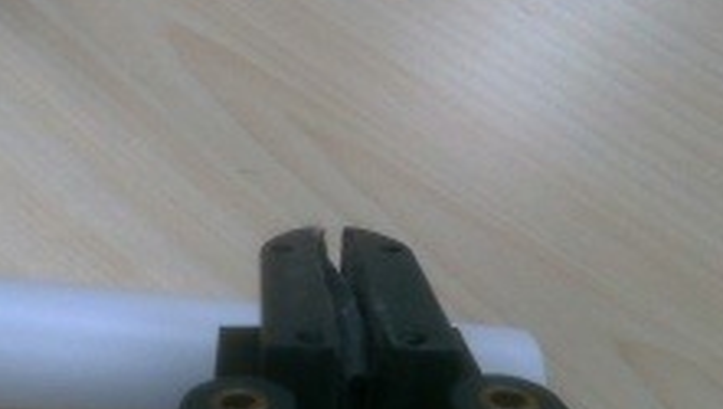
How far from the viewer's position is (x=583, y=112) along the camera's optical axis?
0.736 ft

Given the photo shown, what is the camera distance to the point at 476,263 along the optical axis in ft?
0.598

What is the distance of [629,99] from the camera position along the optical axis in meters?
0.233

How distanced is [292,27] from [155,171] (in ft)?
0.223

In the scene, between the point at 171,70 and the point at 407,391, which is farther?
the point at 171,70

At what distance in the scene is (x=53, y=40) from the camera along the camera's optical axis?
0.189 metres

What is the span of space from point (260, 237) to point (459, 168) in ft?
0.200

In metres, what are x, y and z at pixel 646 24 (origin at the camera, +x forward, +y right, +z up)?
(0.258, 0.094, 0.060)

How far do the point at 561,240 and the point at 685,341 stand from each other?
38 mm

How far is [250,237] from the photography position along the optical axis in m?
0.170

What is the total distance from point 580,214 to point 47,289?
0.139 meters

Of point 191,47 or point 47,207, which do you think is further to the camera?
point 191,47

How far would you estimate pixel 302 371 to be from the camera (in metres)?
0.075

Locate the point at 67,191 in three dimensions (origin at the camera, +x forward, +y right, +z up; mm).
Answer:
(163, -71, 3)

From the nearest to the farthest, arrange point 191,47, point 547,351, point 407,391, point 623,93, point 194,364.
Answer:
1. point 407,391
2. point 194,364
3. point 547,351
4. point 191,47
5. point 623,93

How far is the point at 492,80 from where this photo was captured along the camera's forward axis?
222mm

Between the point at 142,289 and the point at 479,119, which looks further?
the point at 479,119

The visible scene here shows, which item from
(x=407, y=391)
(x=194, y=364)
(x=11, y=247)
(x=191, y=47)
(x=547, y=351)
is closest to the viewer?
(x=407, y=391)

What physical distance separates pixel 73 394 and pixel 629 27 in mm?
214

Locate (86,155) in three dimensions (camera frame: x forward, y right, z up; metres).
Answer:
(0.171, -0.069, 0.012)

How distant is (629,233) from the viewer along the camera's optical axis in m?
0.201

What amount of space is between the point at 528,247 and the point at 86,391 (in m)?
0.116

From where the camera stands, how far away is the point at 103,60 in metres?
0.189
